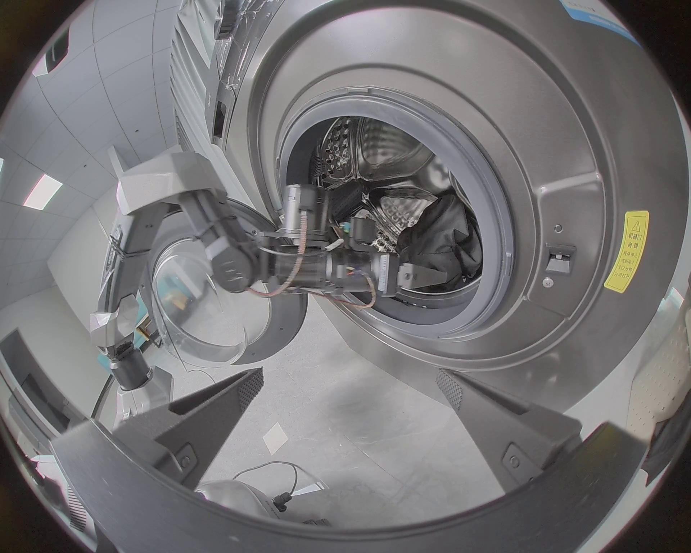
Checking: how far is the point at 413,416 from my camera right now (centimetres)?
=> Depth: 40.6 cm.
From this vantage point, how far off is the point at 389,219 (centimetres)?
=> Depth: 53.0 cm.
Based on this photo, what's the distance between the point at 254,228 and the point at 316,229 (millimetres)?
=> I'd say 184 mm.
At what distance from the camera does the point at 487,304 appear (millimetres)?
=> Its depth is about 144 mm.
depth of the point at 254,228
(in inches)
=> Roughly 12.7 in from the viewpoint.
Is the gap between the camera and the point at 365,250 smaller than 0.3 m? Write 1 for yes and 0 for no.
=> 1
